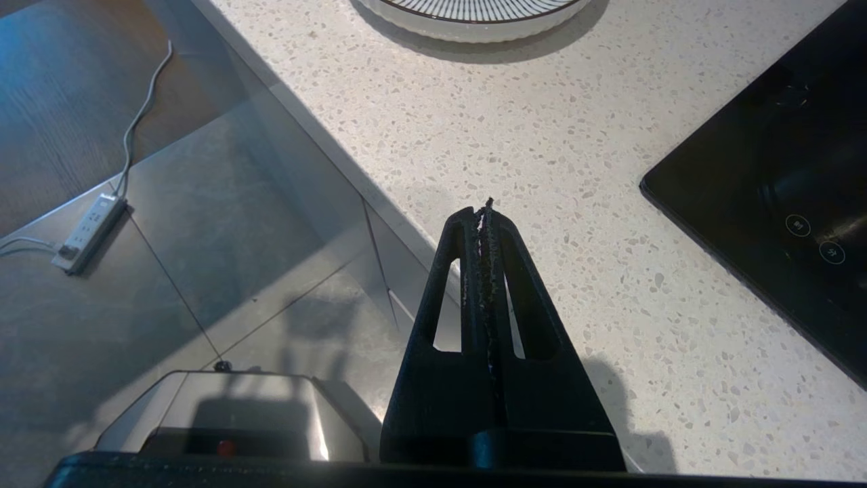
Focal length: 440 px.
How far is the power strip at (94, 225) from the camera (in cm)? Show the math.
Physical size ≈ 19.9 cm
Endpoints: (64, 269), (115, 196)
Apparent size = √((115 − 64)² + (269 − 196)²) = 89 px
Depth = focal length × physical size ÷ apparent size = 440 × 19.9 ÷ 89 = 98.4 cm
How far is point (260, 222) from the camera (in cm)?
109.3
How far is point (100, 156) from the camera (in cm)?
113.7
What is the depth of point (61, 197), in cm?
108.6
